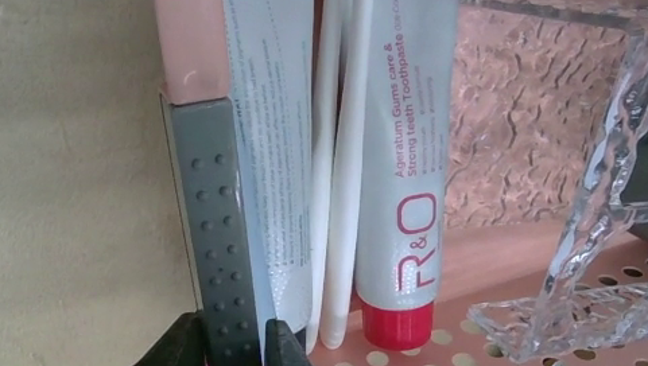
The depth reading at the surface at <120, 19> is 19.1 cm.
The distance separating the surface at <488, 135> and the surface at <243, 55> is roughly 12.9 cm.
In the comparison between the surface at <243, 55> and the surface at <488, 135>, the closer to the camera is the surface at <243, 55>.
